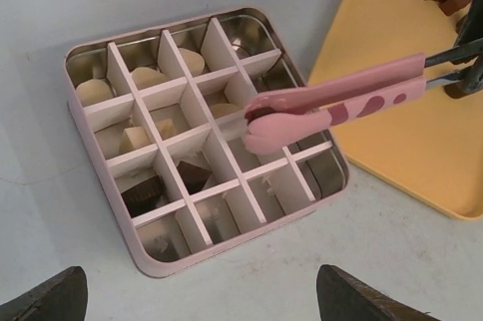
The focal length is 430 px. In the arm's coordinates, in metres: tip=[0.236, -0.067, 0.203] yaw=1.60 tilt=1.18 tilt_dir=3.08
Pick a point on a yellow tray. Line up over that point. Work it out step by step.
Yellow tray: at (429, 144)
Going straight down, the gripper lands at: (151, 315)
Gap right in the picture: about 0.281 m
Gap up in the picture: about 0.178 m
Picture right, in the arm's axes = (cos(yaw), sin(yaw)) = (cos(1.60), sin(1.60)) = (-0.029, 1.000)
Picture up, in the arm's axes = (-sin(yaw), cos(yaw)) = (-1.000, -0.029)
Move = gap right * picture right + gap up * picture up = 0.281 * (-0.029, 1.000) + 0.178 * (-1.000, -0.029) = (-0.186, 0.276) m
Goal = tip + move = (0.236, -0.067) + (-0.186, 0.276) = (0.050, 0.209) m
Distance to move = sqrt((-0.186)^2 + 0.276^2) = 0.333 m
Lined up already (within 0.02 m)? 0.333 >= 0.02, so no
